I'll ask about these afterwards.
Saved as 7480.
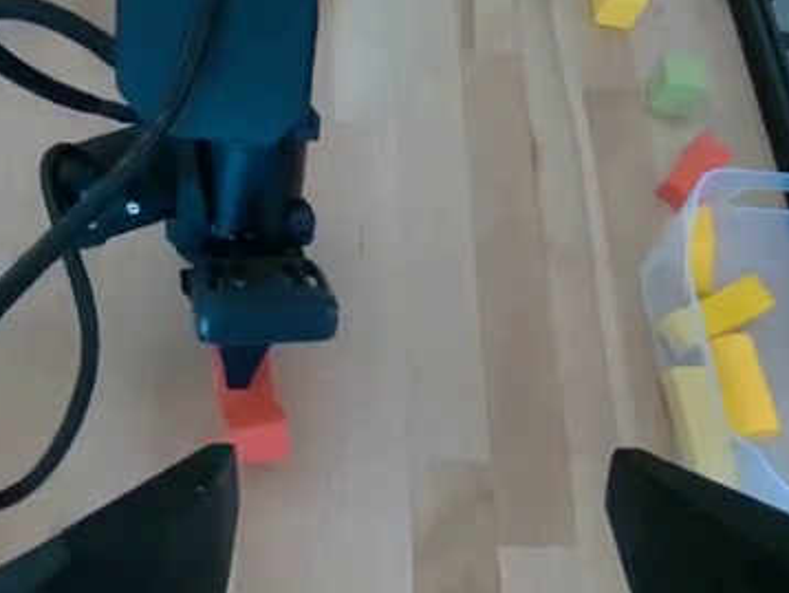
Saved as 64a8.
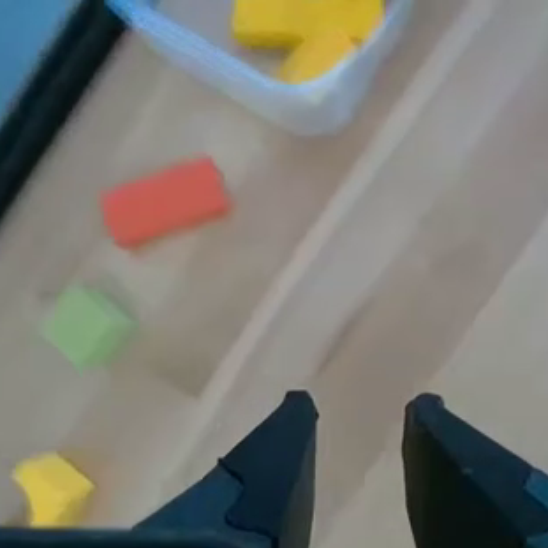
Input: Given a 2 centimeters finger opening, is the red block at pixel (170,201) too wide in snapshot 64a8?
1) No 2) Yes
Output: 2) Yes
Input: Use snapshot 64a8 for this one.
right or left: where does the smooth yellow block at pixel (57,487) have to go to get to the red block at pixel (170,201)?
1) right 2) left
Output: 1) right
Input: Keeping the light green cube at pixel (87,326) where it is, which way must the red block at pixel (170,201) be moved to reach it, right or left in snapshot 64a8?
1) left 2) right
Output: 1) left
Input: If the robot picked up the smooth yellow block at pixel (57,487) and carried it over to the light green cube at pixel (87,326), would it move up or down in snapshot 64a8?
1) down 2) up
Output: 2) up
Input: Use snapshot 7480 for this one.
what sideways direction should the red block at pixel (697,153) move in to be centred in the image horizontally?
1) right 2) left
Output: 2) left
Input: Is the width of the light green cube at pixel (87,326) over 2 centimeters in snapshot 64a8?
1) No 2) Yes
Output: 2) Yes
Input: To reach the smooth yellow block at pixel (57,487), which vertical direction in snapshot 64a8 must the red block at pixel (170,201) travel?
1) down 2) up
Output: 1) down
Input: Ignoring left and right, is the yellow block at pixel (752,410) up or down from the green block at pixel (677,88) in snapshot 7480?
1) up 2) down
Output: 2) down
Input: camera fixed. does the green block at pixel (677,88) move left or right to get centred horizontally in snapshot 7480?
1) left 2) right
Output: 1) left
